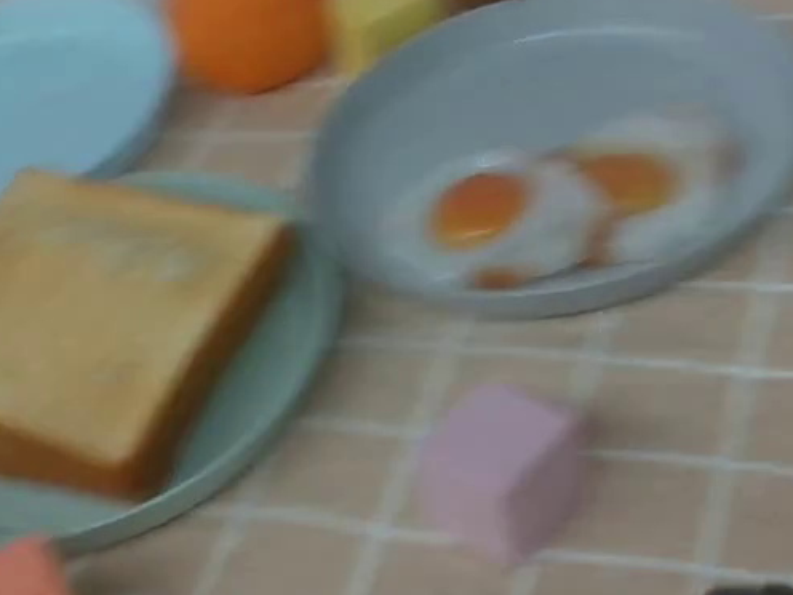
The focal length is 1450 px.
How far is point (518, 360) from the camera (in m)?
0.48
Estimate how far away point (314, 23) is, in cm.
62.5
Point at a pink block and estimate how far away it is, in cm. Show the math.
Location: (502, 450)
Edge pixels: (424, 444), (577, 501)
Apparent size = sqrt((577 - 424)^2 + (501 - 444)^2) = 163 px
Physical size: about 4.9 cm
Depth = focal length * physical size / apparent size = 1450 * 4.9 / 163 = 43.6 cm
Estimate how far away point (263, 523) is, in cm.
46.3
